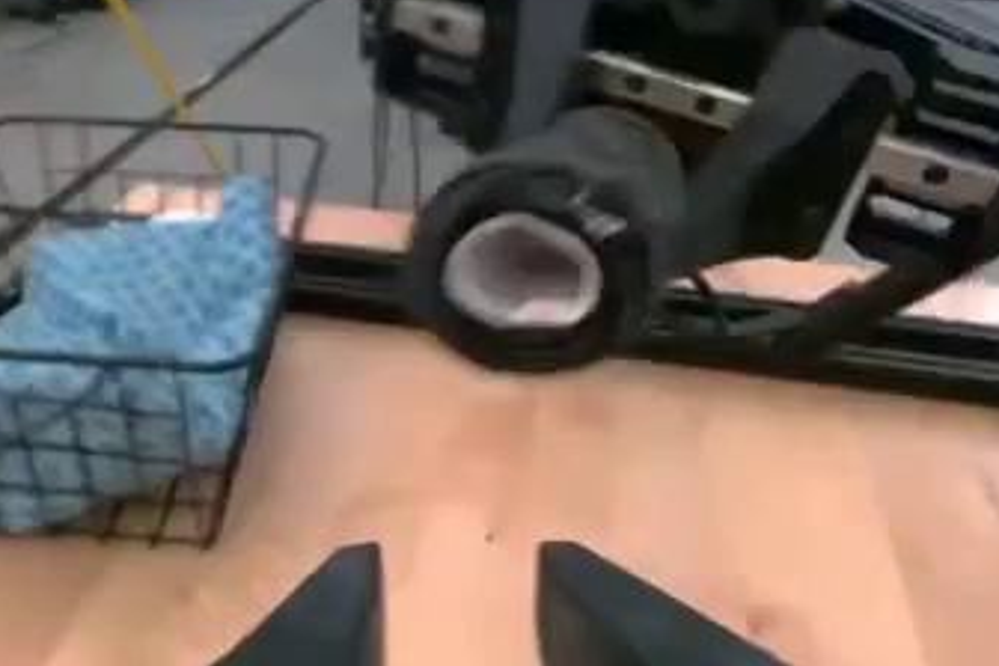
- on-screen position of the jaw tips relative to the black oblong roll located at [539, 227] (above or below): Below
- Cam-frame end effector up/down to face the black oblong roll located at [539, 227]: Up
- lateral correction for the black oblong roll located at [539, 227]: Right
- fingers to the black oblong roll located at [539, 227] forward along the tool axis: 62 mm
